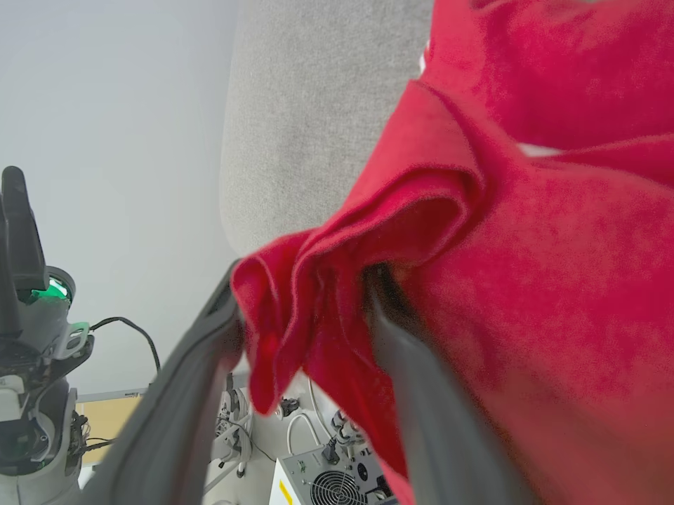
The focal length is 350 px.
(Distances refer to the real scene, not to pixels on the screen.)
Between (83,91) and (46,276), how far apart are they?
0.457 m

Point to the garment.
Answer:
[305, 316]

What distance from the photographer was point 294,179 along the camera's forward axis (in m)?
0.275

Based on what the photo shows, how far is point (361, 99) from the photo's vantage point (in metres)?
0.202

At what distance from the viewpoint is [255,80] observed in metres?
0.353

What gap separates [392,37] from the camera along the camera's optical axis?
0.181 m

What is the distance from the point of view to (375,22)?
0.193 meters

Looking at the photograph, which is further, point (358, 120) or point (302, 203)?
point (302, 203)

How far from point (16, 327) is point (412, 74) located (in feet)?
0.812

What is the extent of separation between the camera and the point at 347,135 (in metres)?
0.212

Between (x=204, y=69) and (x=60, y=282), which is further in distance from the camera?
(x=204, y=69)

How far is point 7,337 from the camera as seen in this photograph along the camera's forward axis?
0.166m

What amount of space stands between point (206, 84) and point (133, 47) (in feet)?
0.409

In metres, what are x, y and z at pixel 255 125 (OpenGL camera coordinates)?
(-0.083, 0.131, -0.346)

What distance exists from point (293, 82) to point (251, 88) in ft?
0.361

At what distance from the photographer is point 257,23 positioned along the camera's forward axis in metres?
0.363

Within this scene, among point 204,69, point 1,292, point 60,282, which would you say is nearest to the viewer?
point 1,292

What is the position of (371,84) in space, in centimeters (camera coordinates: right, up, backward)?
(1.9, 9.5, -19.4)

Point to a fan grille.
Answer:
[340,485]
